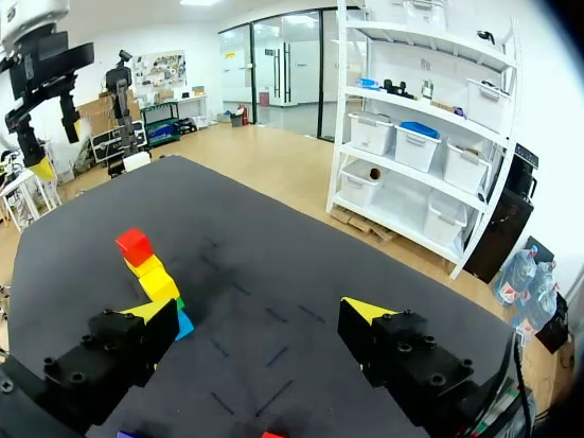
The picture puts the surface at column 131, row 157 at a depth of 1.9 metres.
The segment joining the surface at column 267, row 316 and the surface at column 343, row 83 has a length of 1.4 metres.
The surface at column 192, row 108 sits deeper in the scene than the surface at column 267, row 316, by 3.4 metres.
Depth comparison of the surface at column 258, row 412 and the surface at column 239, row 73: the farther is the surface at column 239, row 73.
